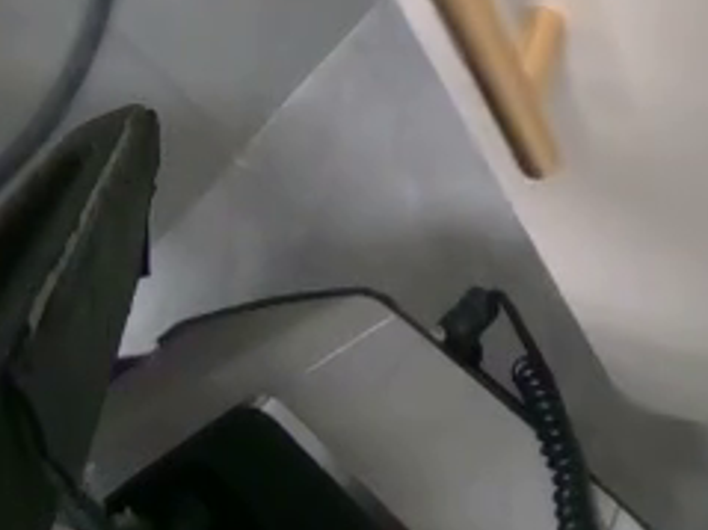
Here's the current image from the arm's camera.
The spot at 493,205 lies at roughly 87.8 centimeters from the camera.
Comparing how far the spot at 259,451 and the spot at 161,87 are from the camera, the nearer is the spot at 259,451.
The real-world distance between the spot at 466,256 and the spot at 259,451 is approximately 27.9 centimeters.
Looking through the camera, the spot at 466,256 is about 88.0 centimeters away.
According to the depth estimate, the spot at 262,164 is 100.3 centimeters from the camera.
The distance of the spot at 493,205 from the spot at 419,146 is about 9.9 centimeters.
